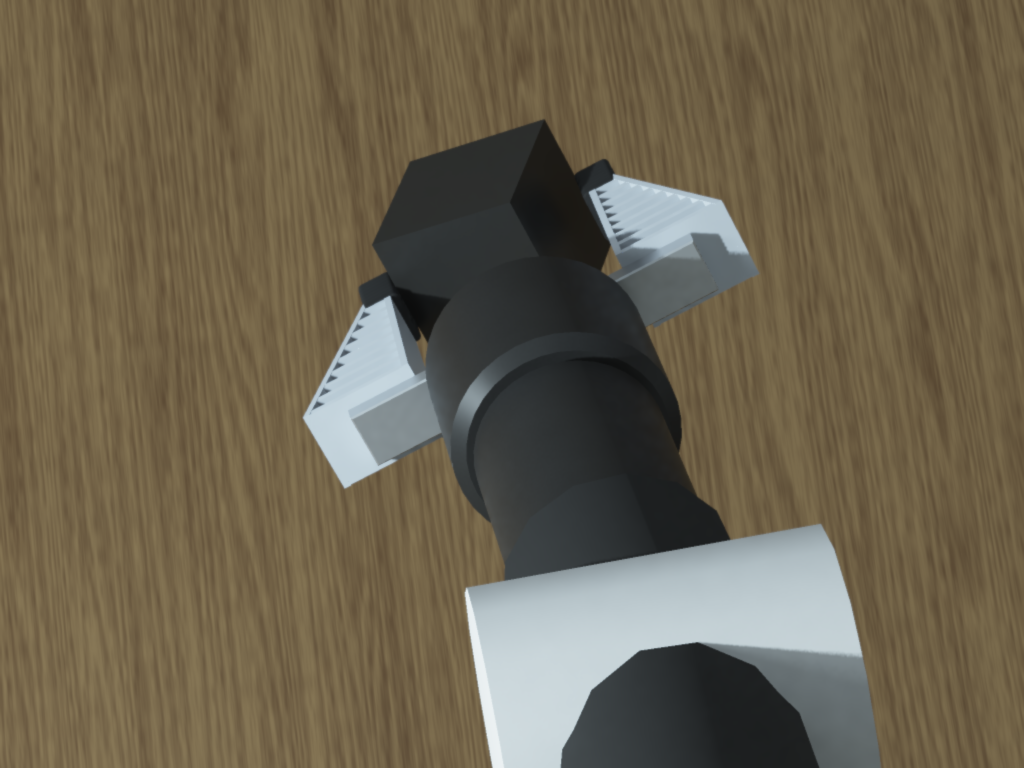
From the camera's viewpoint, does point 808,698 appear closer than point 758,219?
Yes

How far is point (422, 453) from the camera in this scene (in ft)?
7.51

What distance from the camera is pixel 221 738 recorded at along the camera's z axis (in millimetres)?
2234

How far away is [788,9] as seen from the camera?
7.821 ft

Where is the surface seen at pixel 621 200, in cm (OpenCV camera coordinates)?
(3.2, -5.3, 119.9)

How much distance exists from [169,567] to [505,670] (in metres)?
1.34

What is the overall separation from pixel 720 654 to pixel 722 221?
0.24 metres

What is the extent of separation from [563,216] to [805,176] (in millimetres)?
1131

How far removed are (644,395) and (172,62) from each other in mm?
1317

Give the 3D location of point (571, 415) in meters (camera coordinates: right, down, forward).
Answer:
(0.015, 0.008, 1.068)

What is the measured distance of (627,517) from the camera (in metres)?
1.01

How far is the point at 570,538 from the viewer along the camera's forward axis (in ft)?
3.31

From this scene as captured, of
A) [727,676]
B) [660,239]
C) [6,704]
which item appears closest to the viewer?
[727,676]

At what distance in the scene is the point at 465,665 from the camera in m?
2.25

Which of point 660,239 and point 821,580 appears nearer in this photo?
point 821,580

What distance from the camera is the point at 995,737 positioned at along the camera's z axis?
2.23 m

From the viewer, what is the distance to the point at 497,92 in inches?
93.22
